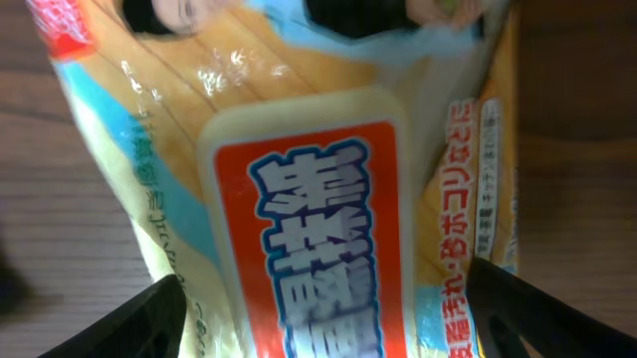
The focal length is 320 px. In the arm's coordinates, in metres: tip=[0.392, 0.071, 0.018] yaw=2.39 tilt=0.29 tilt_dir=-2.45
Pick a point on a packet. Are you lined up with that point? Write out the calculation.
Packet: pixel (300, 133)
Spot straight below the gripper: (314, 296)
Gap right in the picture: about -0.004 m
Gap up in the picture: about 0.047 m
Picture right, in the arm's axes = (cos(yaw), sin(yaw)) = (cos(2.39), sin(2.39)) = (-0.731, 0.683)
Picture up, in the arm's axes = (-sin(yaw), cos(yaw)) = (-0.683, -0.731)
Move = gap right * picture right + gap up * picture up = -0.004 * (-0.731, 0.683) + 0.047 * (-0.683, -0.731) = (-0.029, -0.037) m
Goal = tip + move = (0.392, 0.071) + (-0.029, -0.037) = (0.363, 0.034) m
Distance to move = sqrt((-0.029)^2 + (-0.037)^2) = 0.047 m
Lined up (within 0.02 m)? 0.047 >= 0.02, so no
